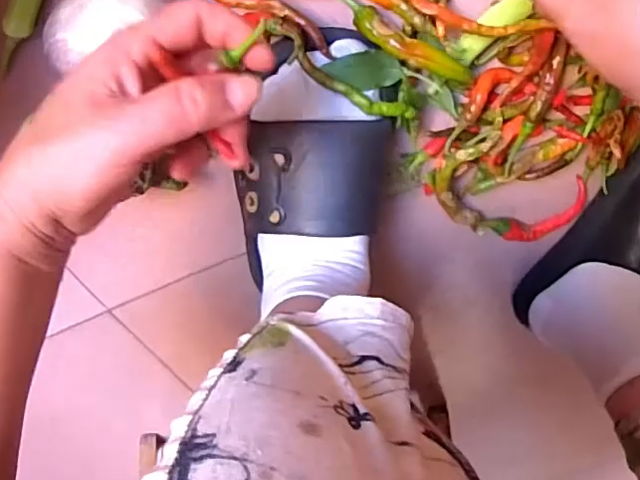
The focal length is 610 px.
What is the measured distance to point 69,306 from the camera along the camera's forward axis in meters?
0.51

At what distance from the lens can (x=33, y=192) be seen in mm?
230

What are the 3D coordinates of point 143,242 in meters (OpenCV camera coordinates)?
(-0.142, 0.000, 0.479)

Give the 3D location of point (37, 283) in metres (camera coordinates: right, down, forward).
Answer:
(-0.128, 0.017, 0.255)

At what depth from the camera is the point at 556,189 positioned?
1.533ft

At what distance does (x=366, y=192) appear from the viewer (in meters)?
0.39

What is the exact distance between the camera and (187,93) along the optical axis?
0.742 feet

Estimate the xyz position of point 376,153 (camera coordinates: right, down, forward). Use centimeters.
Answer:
(3.6, -5.6, 39.0)

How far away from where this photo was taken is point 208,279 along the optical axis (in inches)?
20.58

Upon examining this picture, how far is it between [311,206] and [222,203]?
0.338ft

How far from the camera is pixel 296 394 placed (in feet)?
0.65

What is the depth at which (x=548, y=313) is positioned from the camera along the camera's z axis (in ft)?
1.61

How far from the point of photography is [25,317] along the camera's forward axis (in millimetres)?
255
